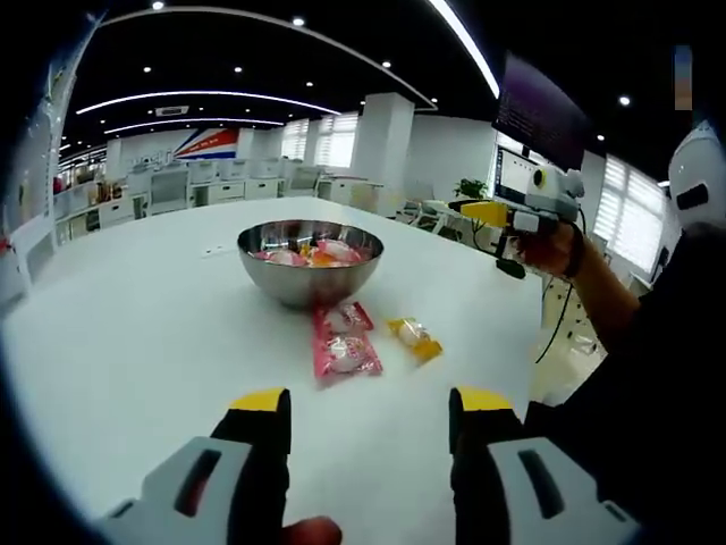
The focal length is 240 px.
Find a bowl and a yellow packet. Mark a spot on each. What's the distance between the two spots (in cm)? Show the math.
Bowl: at (296, 286), depth ≈ 24.6 cm
Yellow packet: at (414, 335), depth ≈ 27.3 cm
Offset across the image ≈ 14.3 cm
Depth offset = 27.3 − 24.6 = 2.7 cm
Straight-line distance = √(offset across the image² + depth offset²) = √(14.3² + 2.7²) = 14.6 cm
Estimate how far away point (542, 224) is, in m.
0.23
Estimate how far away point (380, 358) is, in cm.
25.8
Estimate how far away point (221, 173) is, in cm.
184.1
